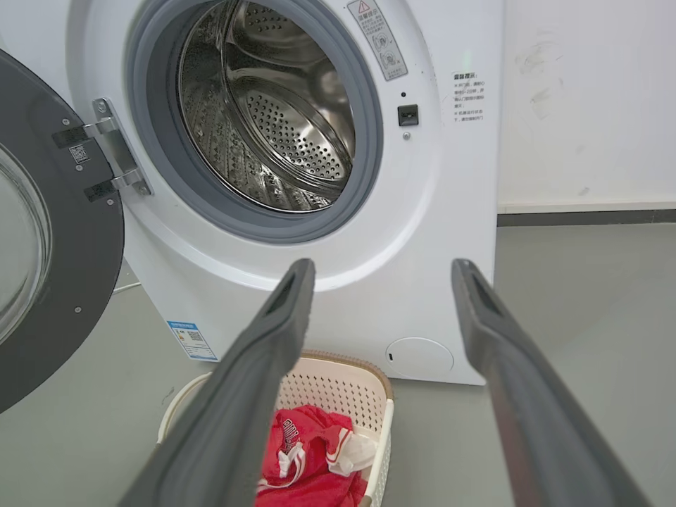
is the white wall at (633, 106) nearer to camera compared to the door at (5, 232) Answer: No
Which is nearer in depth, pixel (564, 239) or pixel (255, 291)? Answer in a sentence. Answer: Pixel (255, 291) is closer to the camera.
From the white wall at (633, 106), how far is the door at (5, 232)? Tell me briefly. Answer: Approximately 1212 mm.
